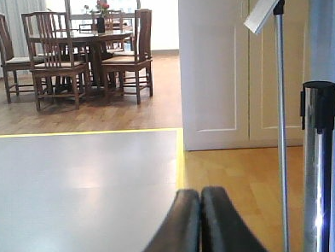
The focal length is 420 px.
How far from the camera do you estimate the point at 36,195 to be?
249.4 centimetres

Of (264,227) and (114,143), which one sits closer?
(264,227)

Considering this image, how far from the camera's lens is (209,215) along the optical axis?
99mm

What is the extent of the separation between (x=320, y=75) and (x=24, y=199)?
190.9cm

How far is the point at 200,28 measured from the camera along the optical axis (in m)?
2.796

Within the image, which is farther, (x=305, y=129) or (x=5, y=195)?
(x=5, y=195)

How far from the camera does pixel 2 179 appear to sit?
2775 mm

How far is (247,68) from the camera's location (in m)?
2.850

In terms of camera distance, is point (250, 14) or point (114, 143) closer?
point (250, 14)

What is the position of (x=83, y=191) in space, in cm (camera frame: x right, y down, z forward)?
(-48.4, 37.4, 250.9)

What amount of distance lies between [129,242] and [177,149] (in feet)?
3.834

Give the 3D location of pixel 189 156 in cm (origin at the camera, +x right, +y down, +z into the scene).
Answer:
(15.1, 21.1, 289.8)

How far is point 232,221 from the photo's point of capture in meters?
0.097

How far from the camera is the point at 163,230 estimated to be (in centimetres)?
9.2

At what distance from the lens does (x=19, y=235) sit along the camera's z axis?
2108mm

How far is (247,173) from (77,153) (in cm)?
125.4

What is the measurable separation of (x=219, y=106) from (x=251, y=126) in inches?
10.96
